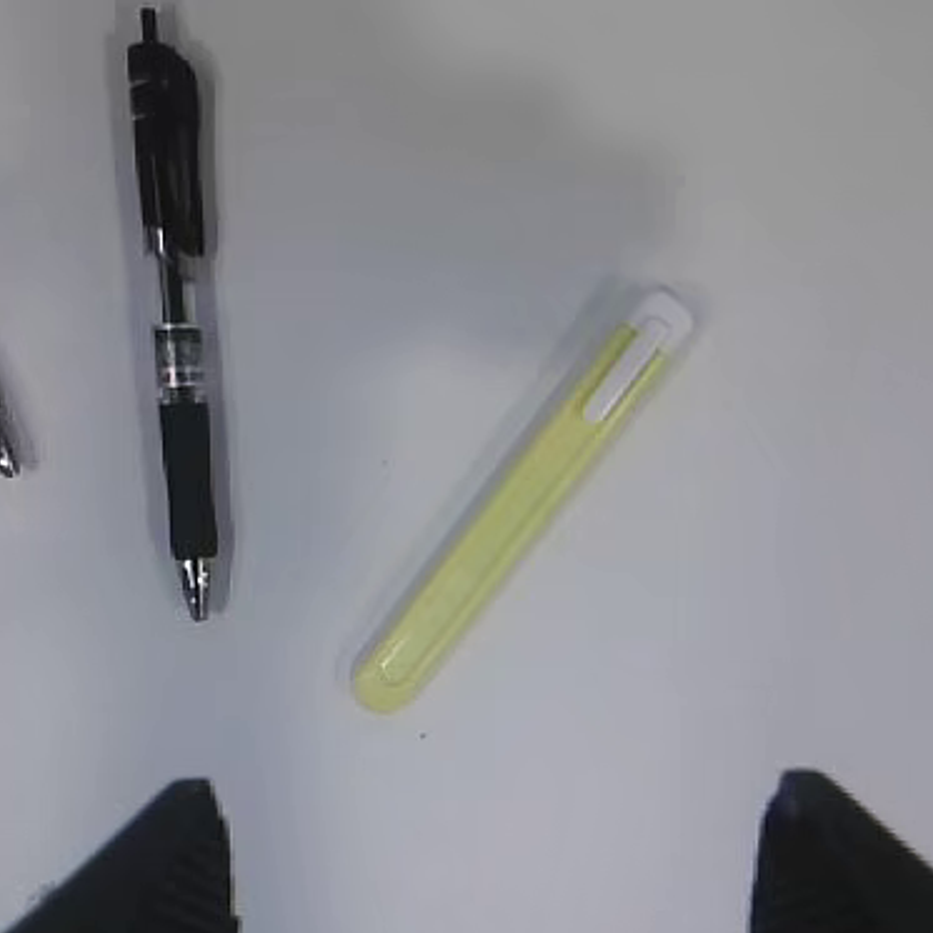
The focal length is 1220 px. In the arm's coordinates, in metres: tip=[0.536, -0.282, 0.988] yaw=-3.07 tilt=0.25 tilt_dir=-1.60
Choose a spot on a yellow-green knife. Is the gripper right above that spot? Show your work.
Yellow-green knife: pixel (521, 501)
Where the gripper would land: (453, 518)
Offset right in the image ≈ 0.017 m
Offset up in the image ≈ 0.005 m
Image right, in the arm's axes = (cos(yaw), sin(yaw)) = (cos(-3.07), sin(-3.07)) = (-0.997, -0.072)
Image up, in the arm's axes = (-sin(yaw), cos(yaw)) = (0.072, -0.997)
Move = offset right * image right + offset up * image up = 0.017 * (-0.997, -0.072) + 0.005 * (0.072, -0.997) = (-0.017, -0.006) m
Goal = tip + move = (0.536, -0.282) + (-0.017, -0.006) = (0.519, -0.288) m
Length of the move = sqrt((-0.017)^2 + (-0.006)^2) = 0.018 m
Lined up (within 0.02 m)? 0.018 < 0.02, so yes
